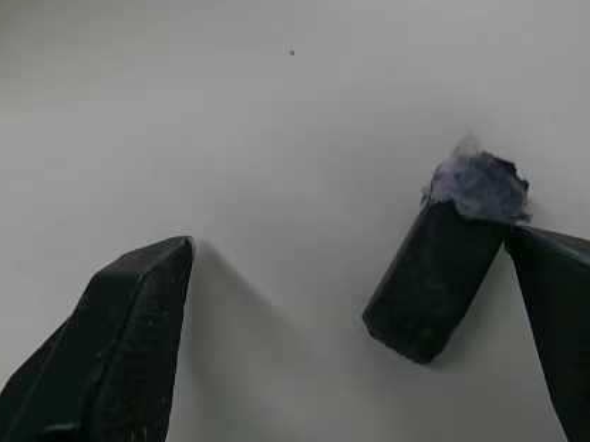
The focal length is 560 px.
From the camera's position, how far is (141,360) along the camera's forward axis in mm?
74

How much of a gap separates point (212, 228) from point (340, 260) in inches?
1.00

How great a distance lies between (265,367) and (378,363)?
0.069 feet

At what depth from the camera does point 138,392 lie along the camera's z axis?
0.238ft

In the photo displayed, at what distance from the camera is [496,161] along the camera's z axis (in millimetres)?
98

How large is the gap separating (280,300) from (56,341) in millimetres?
47

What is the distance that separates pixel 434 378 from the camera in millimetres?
106

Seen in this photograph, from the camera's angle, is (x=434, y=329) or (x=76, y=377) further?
(x=434, y=329)

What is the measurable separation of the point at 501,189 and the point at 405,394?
4.1cm

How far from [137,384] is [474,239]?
5.9 centimetres

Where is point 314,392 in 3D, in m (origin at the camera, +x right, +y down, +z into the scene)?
(0.004, 0.031, 0.104)

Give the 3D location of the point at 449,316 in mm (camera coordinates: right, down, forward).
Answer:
(27, 16, 98)

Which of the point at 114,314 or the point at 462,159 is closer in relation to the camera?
the point at 114,314

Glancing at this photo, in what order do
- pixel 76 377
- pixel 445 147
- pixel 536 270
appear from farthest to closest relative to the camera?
pixel 445 147, pixel 536 270, pixel 76 377

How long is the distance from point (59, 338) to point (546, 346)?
0.230 feet

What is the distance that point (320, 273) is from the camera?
0.108m

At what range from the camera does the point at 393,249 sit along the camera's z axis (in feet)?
0.358

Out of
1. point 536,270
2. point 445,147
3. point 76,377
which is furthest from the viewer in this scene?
point 445,147

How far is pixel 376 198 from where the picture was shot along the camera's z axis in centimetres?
11.1

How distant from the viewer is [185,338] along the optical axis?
10.5cm

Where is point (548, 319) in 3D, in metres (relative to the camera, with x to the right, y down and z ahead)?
(0.039, 0.015, 0.087)

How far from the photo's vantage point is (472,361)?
0.106m

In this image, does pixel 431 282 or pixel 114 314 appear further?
pixel 431 282
